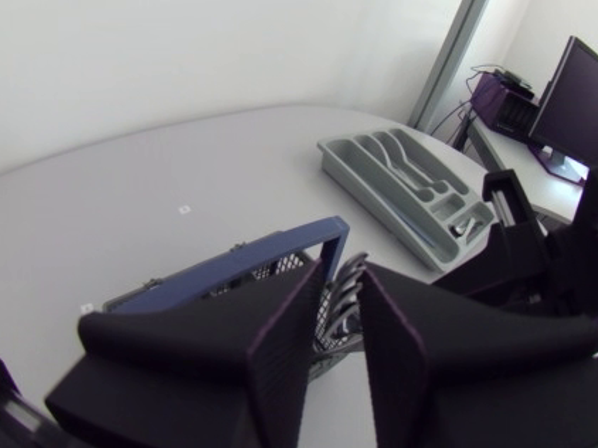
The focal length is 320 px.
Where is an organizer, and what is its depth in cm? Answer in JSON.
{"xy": [430, 209], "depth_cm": 62.3}
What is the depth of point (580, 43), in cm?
83.1
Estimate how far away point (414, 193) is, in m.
0.69
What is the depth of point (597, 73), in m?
0.89
